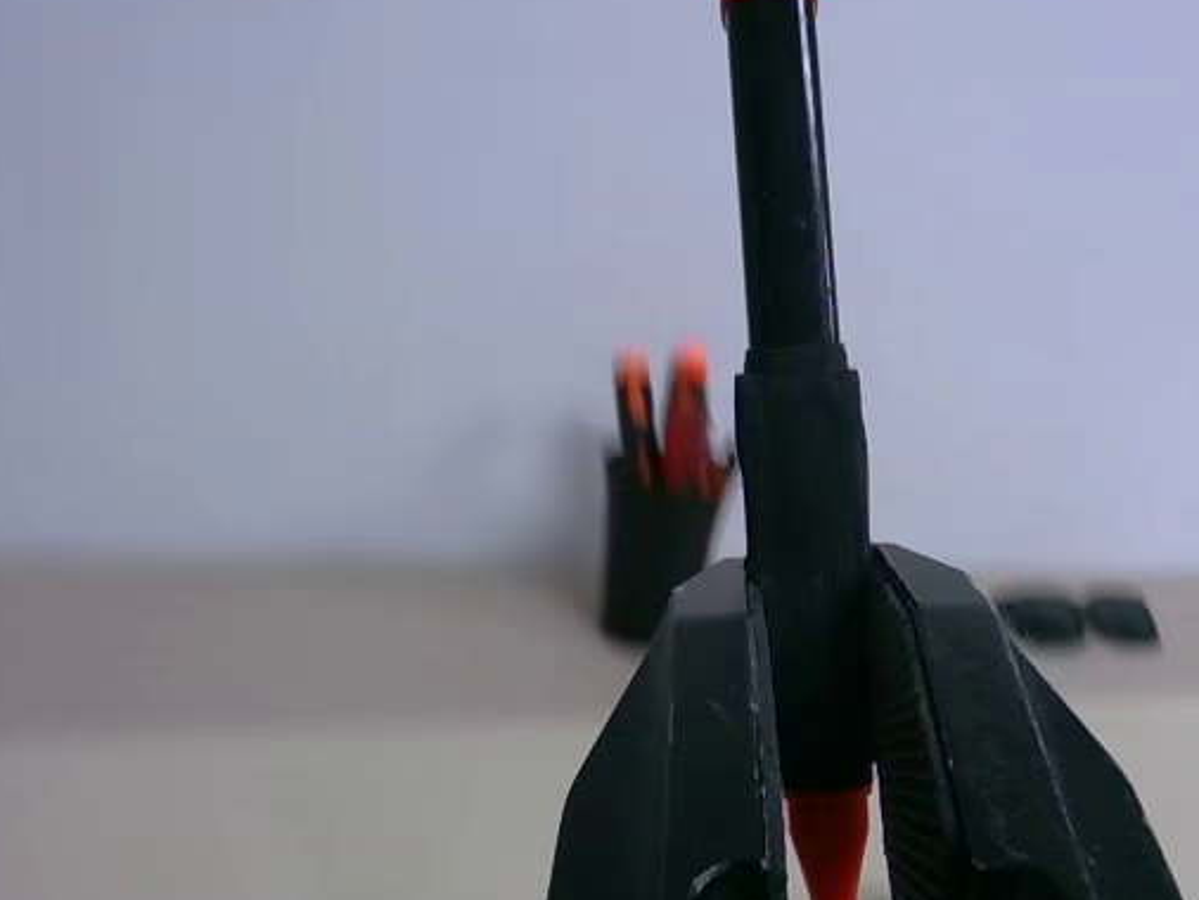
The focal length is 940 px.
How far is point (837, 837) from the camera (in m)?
0.098
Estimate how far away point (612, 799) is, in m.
0.065
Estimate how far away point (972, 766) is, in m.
0.064
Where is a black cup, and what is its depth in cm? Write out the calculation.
Location: (659, 531)
Edges: (608, 547), (707, 552)
Size in pixels = sqrt((707 - 608)^2 + (552 - 547)^2) = 99 px
Physical size: about 5.9 cm
Depth = focal length * physical size / size in pixels = 940 * 5.9 / 99 = 56.0 cm
